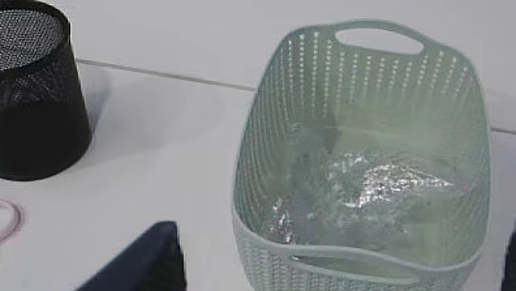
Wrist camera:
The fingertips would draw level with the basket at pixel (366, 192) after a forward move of 27.0 centimeters.
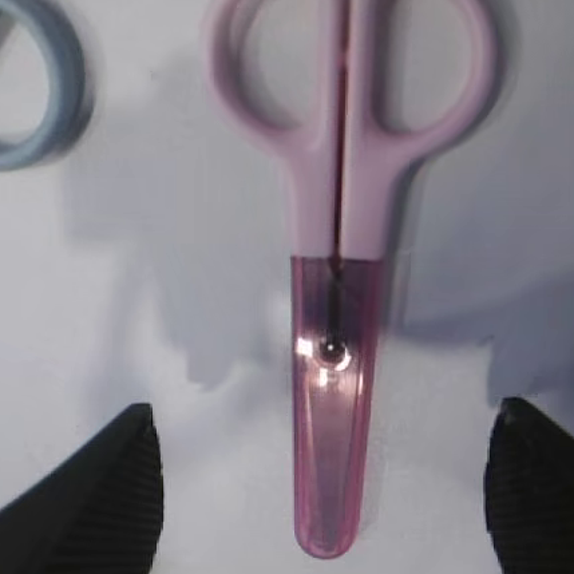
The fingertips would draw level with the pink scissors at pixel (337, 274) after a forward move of 1.9 centimeters.
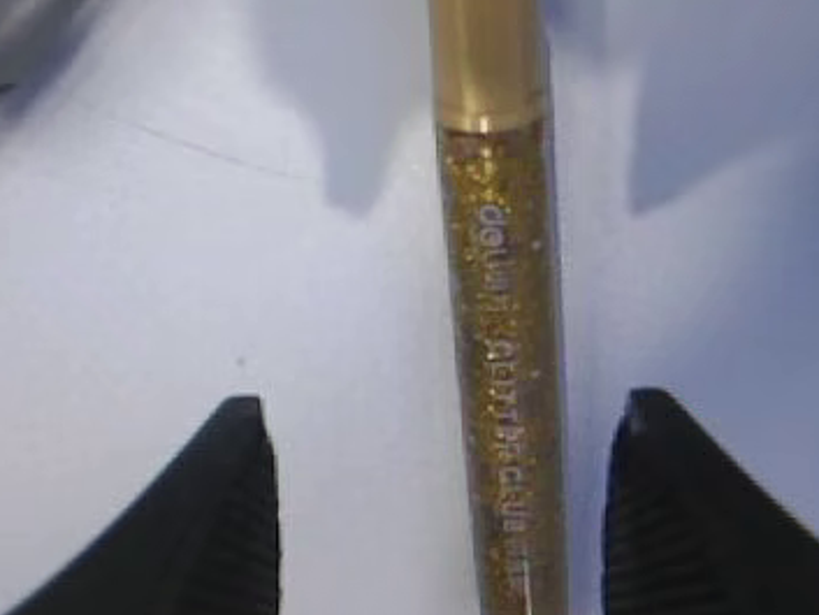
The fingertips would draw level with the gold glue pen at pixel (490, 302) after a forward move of 2.8 centimeters.
